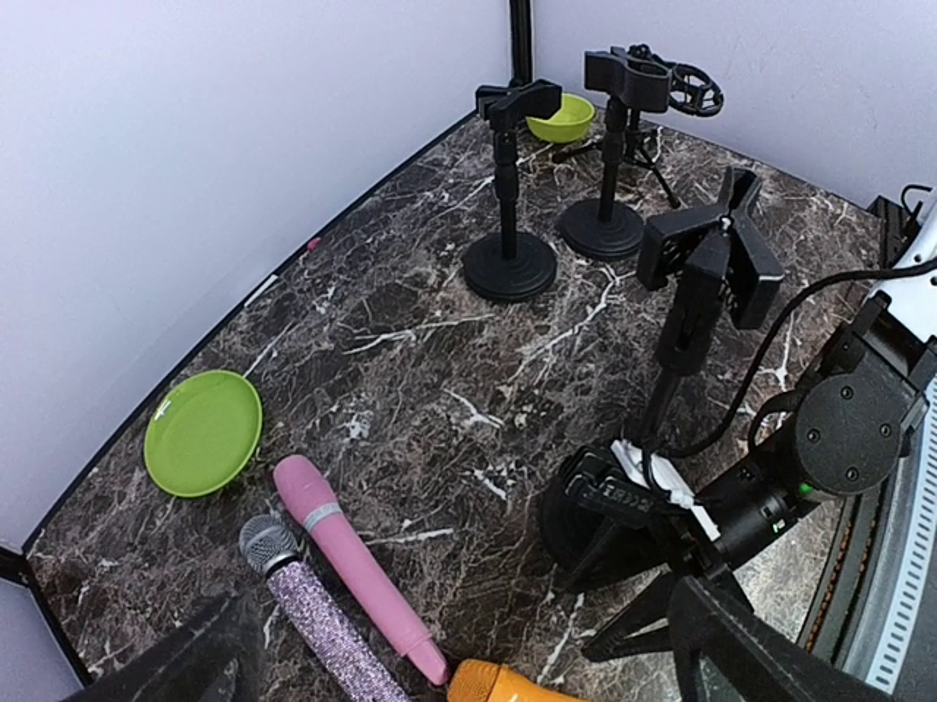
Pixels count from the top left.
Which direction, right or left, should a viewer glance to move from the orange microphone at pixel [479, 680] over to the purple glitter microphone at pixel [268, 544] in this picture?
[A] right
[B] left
[B]

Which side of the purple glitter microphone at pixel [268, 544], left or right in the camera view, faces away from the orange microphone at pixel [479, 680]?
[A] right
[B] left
[B]

